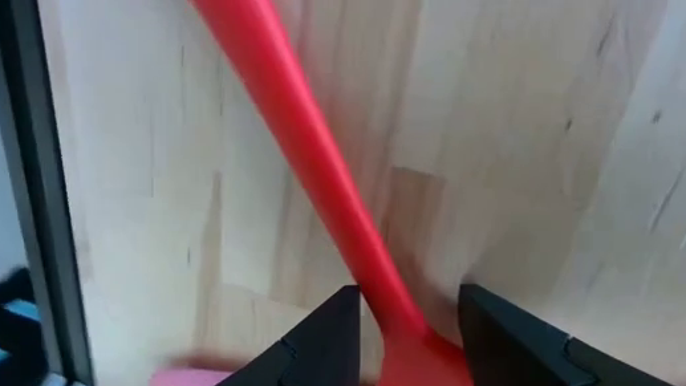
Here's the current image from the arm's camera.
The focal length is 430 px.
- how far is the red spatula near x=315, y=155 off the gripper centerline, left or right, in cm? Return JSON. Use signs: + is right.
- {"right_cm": -2.3}
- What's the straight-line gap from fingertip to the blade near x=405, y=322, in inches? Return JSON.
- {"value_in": 0.4}
